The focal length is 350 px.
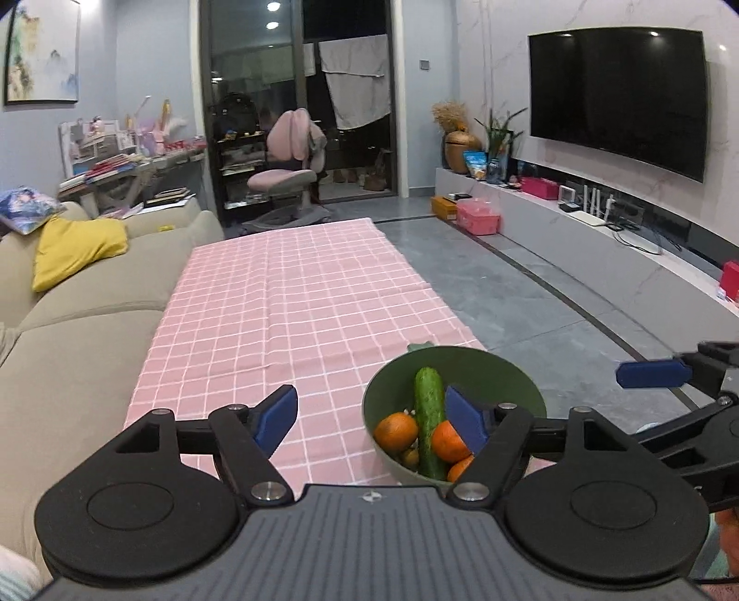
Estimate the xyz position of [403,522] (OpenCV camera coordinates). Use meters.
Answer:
(0.006, 0.038, 0.052)

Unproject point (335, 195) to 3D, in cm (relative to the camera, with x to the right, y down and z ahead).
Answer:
(-35.7, -113.0, 328.7)

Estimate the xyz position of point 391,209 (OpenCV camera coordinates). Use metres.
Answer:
(0.165, -0.819, 2.745)

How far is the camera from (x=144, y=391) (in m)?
0.455

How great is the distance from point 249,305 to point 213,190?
7.547 feet

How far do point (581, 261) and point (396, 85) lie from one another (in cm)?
217.0

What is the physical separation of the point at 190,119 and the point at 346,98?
1556 millimetres

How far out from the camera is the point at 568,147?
1.581 metres

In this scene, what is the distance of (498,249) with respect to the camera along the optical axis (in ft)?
6.250

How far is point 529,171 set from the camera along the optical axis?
6.794 ft

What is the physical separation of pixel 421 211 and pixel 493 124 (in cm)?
90.9

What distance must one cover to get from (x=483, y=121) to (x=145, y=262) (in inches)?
96.06

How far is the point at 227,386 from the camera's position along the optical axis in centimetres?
47.2

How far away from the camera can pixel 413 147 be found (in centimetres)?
281.1

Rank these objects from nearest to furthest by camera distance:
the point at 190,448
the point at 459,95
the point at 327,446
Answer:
1. the point at 190,448
2. the point at 327,446
3. the point at 459,95

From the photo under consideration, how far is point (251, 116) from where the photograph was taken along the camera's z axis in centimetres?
228.1

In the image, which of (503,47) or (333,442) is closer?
(333,442)

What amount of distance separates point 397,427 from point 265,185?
83.47 inches

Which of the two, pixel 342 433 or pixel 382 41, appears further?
pixel 382 41

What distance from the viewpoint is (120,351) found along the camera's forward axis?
56.3 centimetres

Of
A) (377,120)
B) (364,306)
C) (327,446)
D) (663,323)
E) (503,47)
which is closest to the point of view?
(327,446)

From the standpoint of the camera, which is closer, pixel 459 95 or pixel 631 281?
pixel 631 281

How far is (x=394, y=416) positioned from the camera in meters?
0.341
